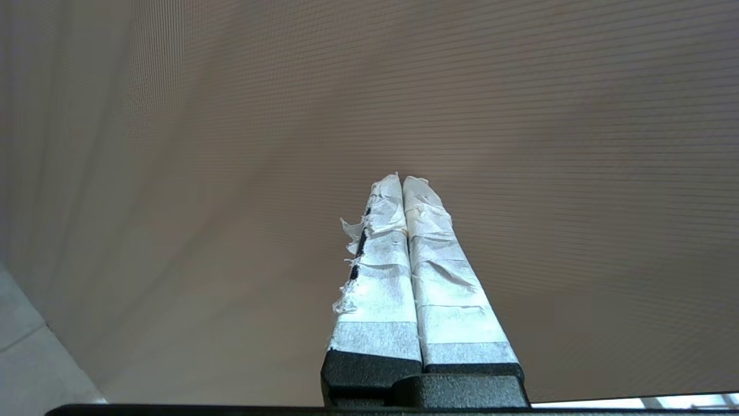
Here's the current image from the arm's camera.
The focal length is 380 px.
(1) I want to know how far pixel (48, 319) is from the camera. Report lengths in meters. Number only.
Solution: 0.620
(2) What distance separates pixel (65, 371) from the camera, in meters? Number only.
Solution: 0.617
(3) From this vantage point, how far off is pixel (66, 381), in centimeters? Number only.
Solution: 61.2
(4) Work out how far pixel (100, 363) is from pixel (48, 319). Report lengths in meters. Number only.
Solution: 0.128
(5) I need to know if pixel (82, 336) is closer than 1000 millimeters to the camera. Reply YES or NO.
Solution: YES
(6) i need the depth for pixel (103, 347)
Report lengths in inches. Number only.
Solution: 22.4
